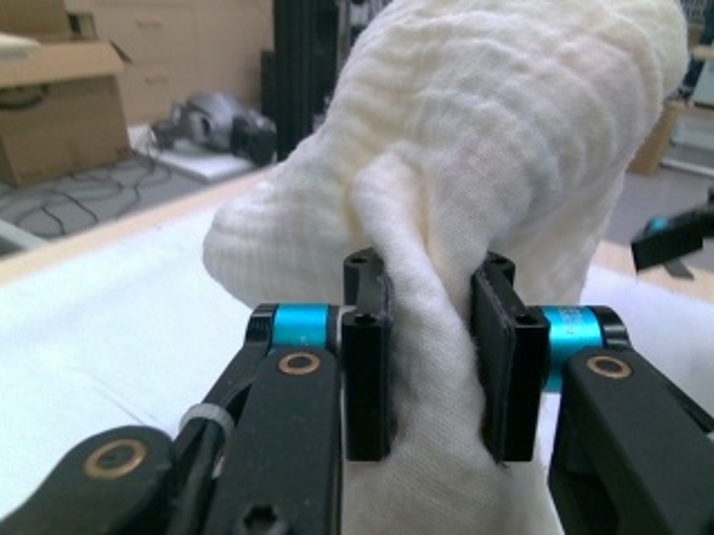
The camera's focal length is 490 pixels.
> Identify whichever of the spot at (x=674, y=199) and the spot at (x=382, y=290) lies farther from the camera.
The spot at (x=674, y=199).
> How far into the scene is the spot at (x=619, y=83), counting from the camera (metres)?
Roughly 0.10 metres.
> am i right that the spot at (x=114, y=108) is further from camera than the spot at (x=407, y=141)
Yes.
